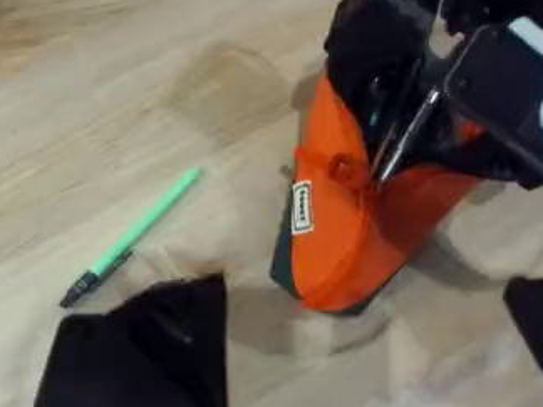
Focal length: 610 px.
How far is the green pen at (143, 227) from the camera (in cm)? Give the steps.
Physical size ≈ 14.5 cm
Edges: (63, 307), (200, 172)
Size in the image = √((200 - 63)² + (307 - 172)²) = 192 px
Depth = focal length × physical size / size in the image = 610 × 14.5 / 192 = 46.1 cm
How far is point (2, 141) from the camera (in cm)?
46.9
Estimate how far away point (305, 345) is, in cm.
46.4
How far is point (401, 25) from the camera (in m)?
0.333
